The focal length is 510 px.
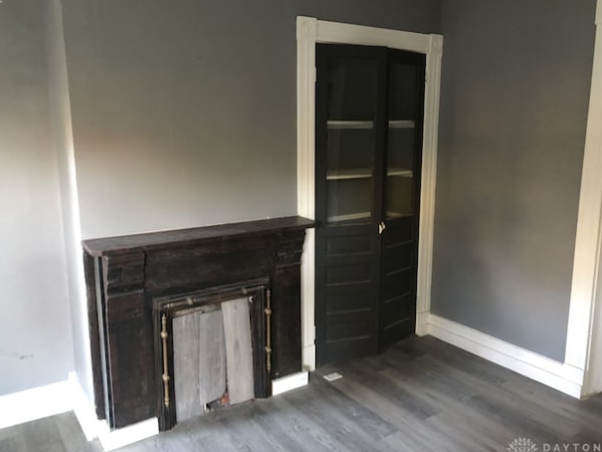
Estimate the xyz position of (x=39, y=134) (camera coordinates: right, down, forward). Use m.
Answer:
(-1.34, -0.47, 2.65)

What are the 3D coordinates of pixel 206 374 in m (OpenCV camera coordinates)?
(-0.51, 0.80, 2.78)

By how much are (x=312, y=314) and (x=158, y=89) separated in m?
1.64

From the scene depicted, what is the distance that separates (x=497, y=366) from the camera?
3399mm

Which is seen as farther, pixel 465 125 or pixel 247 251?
pixel 465 125

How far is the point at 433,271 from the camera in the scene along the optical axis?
3.85 m

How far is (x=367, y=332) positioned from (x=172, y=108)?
1937 mm

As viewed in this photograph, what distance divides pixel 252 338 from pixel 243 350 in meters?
0.09

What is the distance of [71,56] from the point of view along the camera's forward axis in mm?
2290

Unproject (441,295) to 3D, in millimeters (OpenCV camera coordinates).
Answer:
(1045, 515, 3822)

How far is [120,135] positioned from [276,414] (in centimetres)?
169

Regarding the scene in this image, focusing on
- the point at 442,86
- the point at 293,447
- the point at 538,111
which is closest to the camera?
the point at 293,447

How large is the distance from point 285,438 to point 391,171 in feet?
5.99

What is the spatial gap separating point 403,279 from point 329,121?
1.28 meters

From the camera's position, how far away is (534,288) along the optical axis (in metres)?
3.18

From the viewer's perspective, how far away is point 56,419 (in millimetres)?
2824

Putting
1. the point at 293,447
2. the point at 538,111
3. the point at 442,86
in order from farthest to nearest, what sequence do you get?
1. the point at 442,86
2. the point at 538,111
3. the point at 293,447

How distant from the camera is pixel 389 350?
3628mm

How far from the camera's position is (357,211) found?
336 cm

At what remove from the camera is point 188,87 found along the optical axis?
2.60m

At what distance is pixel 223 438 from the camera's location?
2.63m

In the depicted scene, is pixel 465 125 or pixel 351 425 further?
pixel 465 125

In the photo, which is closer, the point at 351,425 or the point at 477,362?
the point at 351,425
